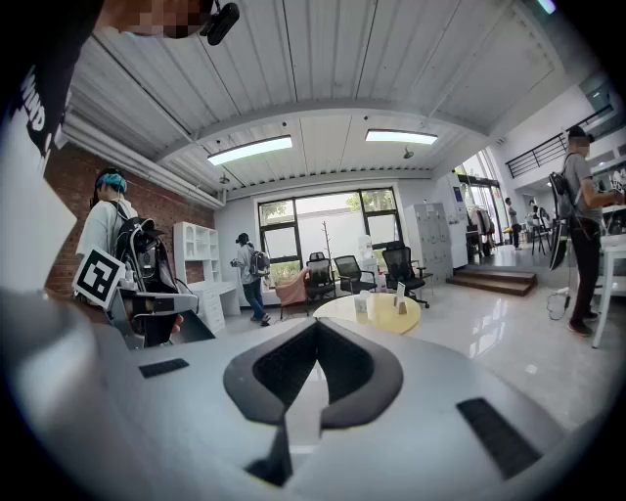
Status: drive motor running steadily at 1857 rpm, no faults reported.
**Question:** Which is nearer to us in this shot, point (342,127) or point (238,311)?
**Answer:** point (342,127)

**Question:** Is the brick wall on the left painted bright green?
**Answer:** No, the brick wall is reddish-brown.

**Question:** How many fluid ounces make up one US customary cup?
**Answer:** One US customary cup is 8 US fluid ounces.

**Question:** From this vantage point, how far off is the spot at (362,303)? (Unit: feet)
**Answer:** 2.5 feet

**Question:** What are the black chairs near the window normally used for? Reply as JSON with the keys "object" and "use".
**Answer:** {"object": "chair", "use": "sitting on"}

**Question:** Is point (255,185) more distant from the camera than 5 feet?
**Answer:** yep

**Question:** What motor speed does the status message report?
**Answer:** 1857 rpm

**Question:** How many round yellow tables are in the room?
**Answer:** Just one

**Question:** What's the as-the-crow-flies distance from point (342,127) to the spot at (362,303)? (Unit: feet)
**Answer:** 8.1 feet

